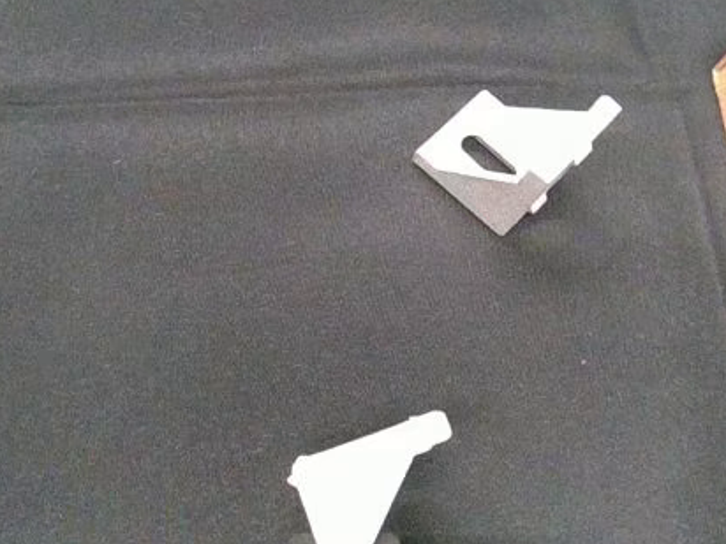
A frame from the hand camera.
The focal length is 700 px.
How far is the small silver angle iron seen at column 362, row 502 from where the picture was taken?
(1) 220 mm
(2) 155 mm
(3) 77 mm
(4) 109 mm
2
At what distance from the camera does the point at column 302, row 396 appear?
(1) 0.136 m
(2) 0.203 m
2
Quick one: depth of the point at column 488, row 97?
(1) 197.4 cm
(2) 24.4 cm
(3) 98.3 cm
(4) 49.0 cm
2
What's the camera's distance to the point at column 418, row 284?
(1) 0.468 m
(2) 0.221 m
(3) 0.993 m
2
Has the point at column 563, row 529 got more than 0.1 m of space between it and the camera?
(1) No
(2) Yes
2
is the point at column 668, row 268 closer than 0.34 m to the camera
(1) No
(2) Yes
2
